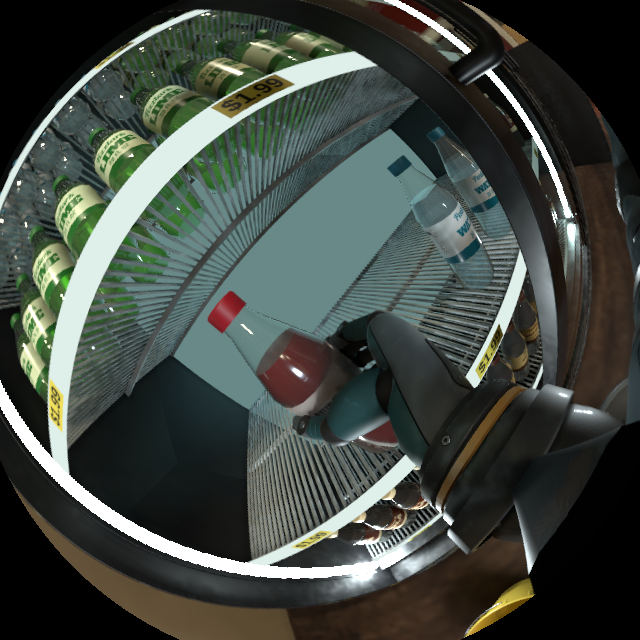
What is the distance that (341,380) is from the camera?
151mm

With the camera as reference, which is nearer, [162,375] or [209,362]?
[162,375]

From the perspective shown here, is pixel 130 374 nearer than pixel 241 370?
Yes

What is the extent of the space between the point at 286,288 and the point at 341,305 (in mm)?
192

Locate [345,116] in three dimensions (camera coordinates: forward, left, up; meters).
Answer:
(0.281, -0.051, 0.410)

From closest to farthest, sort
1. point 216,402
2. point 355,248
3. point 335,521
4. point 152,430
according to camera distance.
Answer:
point 335,521, point 152,430, point 216,402, point 355,248

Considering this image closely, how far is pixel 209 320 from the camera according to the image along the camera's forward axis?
136 millimetres

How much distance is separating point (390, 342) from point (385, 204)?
0.832 metres

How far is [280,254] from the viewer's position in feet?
2.206

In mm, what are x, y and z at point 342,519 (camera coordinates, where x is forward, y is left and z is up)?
(183, -29, -256)

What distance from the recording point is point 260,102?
0.313ft

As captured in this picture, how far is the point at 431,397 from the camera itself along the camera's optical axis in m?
0.068

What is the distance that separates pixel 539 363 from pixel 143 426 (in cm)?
97.8

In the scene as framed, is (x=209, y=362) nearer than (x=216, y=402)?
No

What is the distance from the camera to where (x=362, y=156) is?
0.684m

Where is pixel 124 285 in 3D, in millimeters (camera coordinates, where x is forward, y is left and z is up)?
(156, 211, 37)

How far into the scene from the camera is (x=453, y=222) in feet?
0.659

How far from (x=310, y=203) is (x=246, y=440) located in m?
0.815

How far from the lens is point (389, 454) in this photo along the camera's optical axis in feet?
1.857

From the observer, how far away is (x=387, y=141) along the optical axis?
698 mm

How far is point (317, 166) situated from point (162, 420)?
788mm

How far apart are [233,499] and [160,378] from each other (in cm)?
38.9

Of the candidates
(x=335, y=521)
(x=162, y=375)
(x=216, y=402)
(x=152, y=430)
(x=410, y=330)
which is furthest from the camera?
(x=216, y=402)
